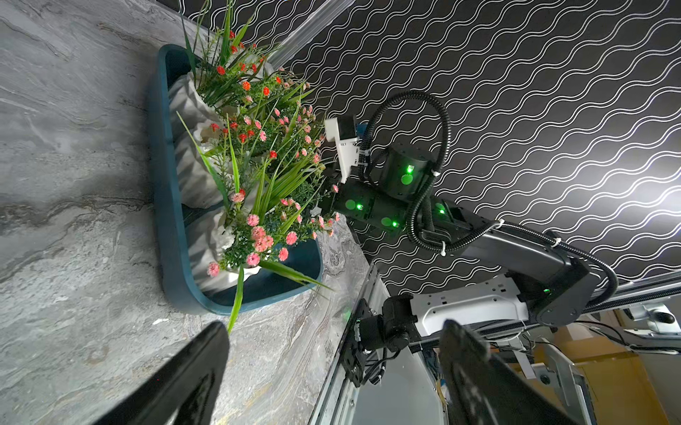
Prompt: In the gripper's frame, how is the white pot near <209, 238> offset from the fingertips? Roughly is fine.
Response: Left by 13 cm, down by 6 cm and forward by 15 cm.

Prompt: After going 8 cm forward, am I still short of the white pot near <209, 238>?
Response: Yes.

